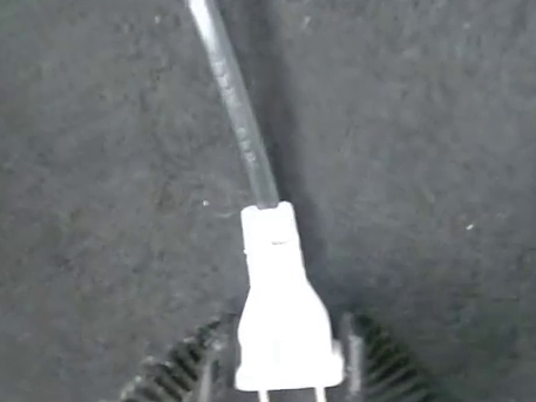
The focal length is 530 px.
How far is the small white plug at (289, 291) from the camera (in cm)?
10.9
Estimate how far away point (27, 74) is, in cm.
10.1
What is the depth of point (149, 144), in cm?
10.5
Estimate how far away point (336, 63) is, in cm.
9.8
